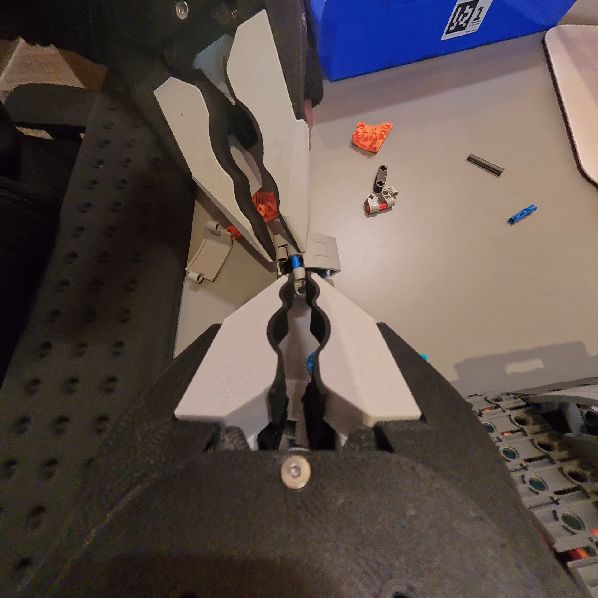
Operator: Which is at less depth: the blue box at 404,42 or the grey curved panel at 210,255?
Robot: The grey curved panel.
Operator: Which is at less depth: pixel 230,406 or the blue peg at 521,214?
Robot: Pixel 230,406.
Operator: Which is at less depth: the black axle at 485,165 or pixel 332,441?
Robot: Pixel 332,441.
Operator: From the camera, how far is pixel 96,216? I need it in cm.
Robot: 19.1cm.
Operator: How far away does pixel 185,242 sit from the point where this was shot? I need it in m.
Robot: 0.199m.
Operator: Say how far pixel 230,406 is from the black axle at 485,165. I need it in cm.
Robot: 27.8cm.
